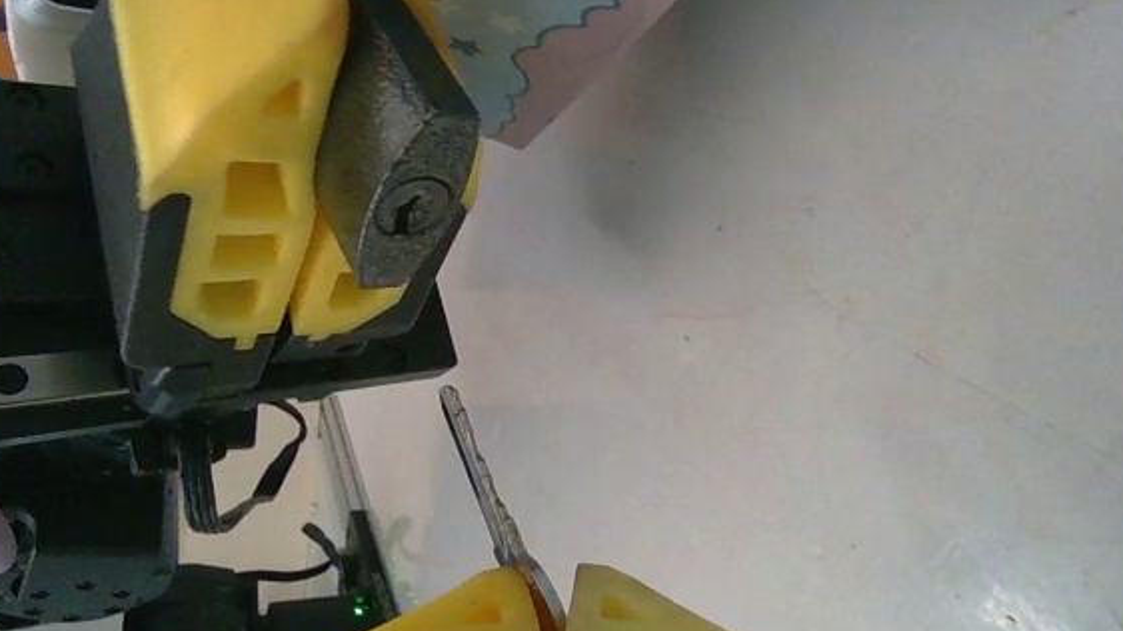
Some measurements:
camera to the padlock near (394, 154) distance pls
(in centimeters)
10 centimeters.

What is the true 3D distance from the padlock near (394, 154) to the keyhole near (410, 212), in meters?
0.01 meters.

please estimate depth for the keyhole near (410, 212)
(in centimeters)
11 centimeters.

